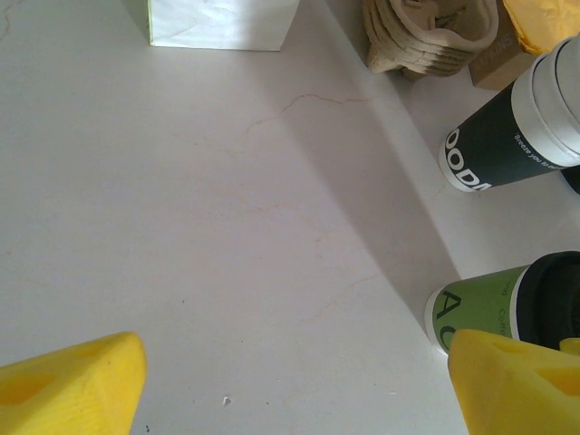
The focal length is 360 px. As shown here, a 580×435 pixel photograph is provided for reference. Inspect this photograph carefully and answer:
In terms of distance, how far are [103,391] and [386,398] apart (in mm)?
246

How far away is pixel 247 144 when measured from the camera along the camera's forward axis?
28.5 centimetres

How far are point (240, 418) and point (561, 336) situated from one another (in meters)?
0.196

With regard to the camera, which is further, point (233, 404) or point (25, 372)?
point (233, 404)

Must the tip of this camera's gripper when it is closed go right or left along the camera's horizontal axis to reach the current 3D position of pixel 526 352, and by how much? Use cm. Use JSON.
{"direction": "right", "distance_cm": 4.9}

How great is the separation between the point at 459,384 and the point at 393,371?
0.207 metres

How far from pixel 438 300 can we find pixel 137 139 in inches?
10.46

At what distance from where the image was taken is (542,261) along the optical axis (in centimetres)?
21.1

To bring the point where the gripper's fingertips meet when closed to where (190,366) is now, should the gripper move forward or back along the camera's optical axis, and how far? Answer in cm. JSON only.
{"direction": "forward", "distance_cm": 14.0}

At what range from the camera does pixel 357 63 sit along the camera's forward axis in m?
0.342

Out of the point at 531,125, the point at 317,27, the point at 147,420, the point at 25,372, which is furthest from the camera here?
the point at 317,27

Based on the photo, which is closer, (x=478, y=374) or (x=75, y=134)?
(x=478, y=374)

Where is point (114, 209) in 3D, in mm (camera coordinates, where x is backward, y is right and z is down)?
(-242, -120, -5)

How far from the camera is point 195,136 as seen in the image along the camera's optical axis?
0.896ft

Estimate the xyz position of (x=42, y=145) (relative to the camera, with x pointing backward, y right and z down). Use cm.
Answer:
(-23.8, -16.8, -4.8)

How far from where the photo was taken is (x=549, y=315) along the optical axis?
0.191 meters

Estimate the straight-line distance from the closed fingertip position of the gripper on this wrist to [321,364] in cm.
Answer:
18.4

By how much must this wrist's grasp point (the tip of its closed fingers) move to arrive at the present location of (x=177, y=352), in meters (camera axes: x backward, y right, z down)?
(-0.139, -0.076, 0.054)

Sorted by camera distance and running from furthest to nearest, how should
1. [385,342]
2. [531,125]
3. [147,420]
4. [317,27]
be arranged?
[317,27], [385,342], [531,125], [147,420]

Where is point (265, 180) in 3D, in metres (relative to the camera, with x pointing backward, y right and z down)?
(-0.282, -0.020, -0.029)

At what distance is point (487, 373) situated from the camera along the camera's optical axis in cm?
7.7

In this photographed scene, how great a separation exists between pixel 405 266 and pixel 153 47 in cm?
27.3

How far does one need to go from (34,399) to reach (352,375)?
240 mm

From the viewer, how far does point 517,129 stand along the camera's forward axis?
25.6 centimetres

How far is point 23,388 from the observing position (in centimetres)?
7.1

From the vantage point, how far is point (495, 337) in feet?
0.277

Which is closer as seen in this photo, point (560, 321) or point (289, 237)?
point (560, 321)
